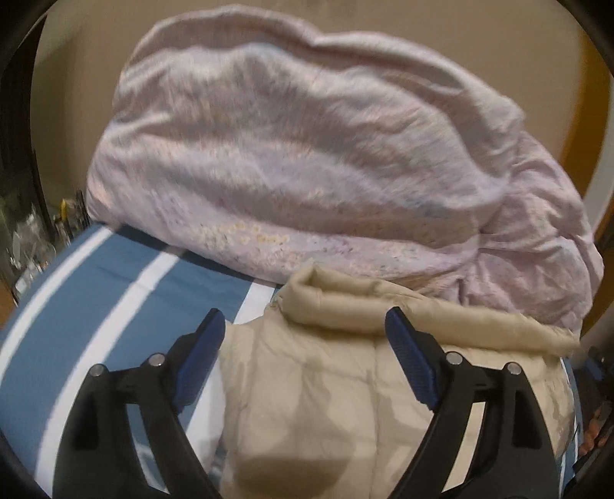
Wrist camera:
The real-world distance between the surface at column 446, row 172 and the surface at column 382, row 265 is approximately 134 mm.
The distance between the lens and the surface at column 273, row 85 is 207 mm.
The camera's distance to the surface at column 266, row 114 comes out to 225 mm.
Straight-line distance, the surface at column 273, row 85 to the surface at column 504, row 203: 368 mm.
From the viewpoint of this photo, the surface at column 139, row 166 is 231 mm away.
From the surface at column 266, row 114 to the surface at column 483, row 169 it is 284 mm.
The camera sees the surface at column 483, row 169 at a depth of 237 mm.
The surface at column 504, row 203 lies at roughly 268 mm from the camera.
